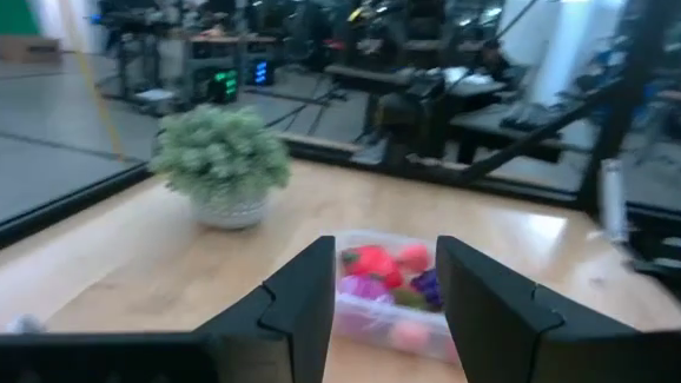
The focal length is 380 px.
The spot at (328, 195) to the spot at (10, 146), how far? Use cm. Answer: 312
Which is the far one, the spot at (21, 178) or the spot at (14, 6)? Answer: spot at (14, 6)
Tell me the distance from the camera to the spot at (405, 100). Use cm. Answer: 70
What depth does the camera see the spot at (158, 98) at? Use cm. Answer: 383
